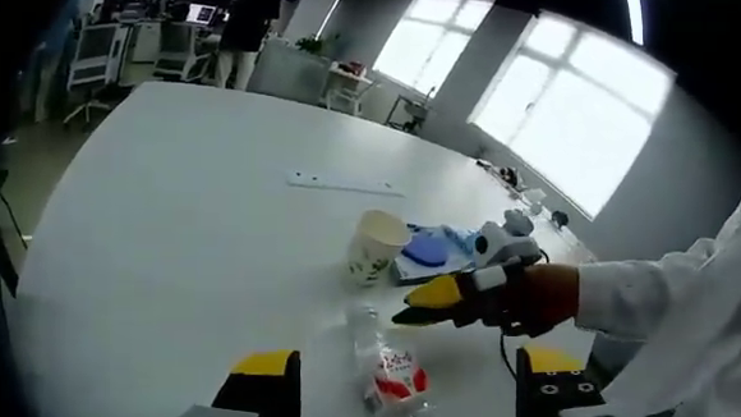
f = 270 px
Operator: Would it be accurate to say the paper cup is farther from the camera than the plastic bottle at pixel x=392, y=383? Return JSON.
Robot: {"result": "yes"}
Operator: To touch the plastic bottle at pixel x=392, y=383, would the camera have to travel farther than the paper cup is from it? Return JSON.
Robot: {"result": "no"}
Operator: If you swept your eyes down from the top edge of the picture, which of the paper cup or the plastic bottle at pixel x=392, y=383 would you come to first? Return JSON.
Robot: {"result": "the paper cup"}
